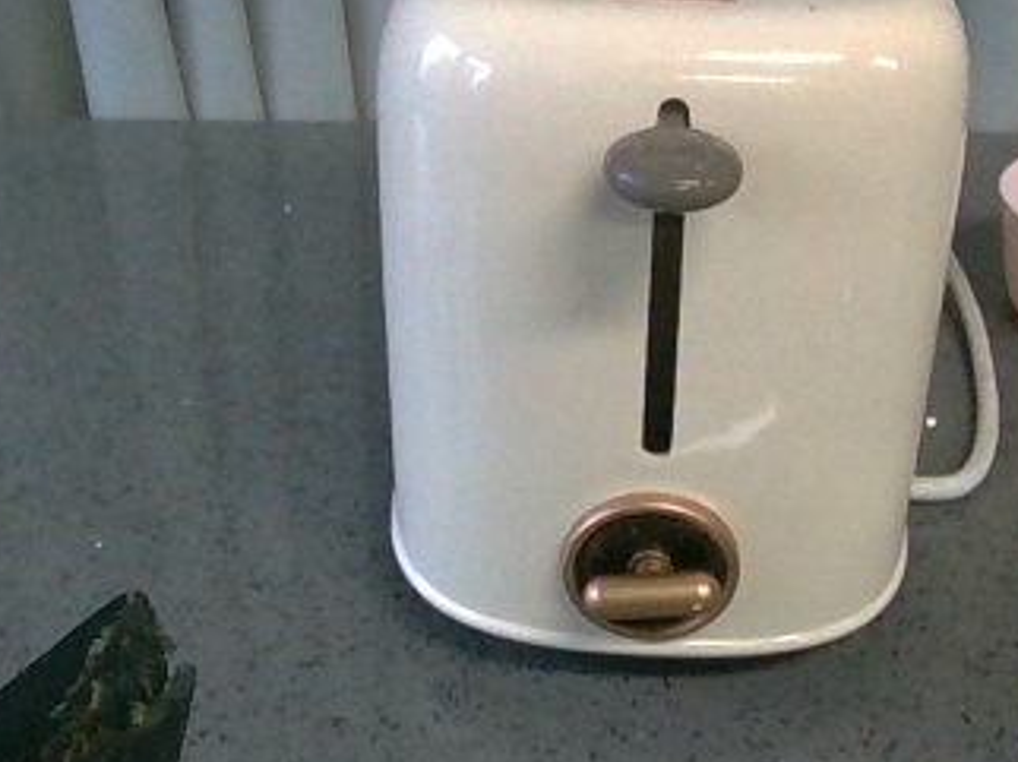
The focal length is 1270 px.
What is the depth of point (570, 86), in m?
0.236
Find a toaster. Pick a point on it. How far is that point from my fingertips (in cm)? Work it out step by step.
Where the fingertips would meet: pixel (666, 606), depth ≈ 10.2 cm
Toaster: pixel (671, 165), depth ≈ 21.2 cm
Forward = object depth - fingertip depth = 21.2 - 10.2 = 11.0 cm
Right of the fingertips ≈ 1.1 cm
Down from the fingertips ≈ -5.1 cm
Total distance = √(forward² + right² + down²) = √(11.0² + 1.1² + (-5.1)²) = 12.2 cm
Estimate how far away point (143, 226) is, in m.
0.545
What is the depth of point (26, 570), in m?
0.343
